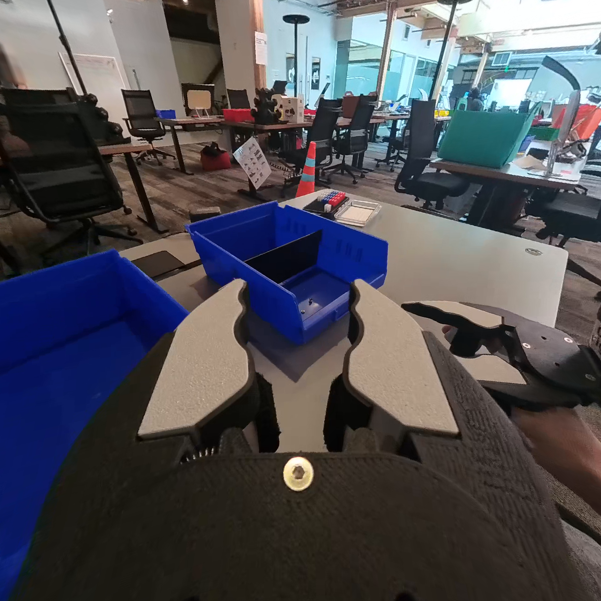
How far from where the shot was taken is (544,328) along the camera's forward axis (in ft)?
0.767

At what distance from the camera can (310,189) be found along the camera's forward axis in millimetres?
2226

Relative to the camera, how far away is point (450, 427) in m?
0.061

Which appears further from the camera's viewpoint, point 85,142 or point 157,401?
point 85,142

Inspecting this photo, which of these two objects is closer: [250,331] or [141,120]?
[250,331]

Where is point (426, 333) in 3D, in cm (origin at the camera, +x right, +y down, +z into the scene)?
(4.5, 1.2, 9.0)

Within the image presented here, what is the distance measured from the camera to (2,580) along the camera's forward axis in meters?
0.151

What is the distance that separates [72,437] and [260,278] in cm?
26.1

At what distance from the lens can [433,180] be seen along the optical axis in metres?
2.116

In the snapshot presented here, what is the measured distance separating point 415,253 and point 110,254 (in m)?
0.594

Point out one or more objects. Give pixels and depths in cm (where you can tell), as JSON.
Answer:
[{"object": "clear case", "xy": [357, 212]}, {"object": "plain blue bin", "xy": [65, 325], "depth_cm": 35.4}, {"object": "divided blue bin", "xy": [338, 257], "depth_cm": 48.8}]

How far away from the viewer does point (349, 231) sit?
45.1cm

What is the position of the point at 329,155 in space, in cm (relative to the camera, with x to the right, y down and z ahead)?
(35.4, -179.6, 311.5)

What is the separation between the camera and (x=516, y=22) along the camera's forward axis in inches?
175.69

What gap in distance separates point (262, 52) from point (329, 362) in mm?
6626

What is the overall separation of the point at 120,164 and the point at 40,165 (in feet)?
12.577

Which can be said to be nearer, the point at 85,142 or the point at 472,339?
the point at 472,339

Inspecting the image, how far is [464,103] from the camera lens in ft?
5.141
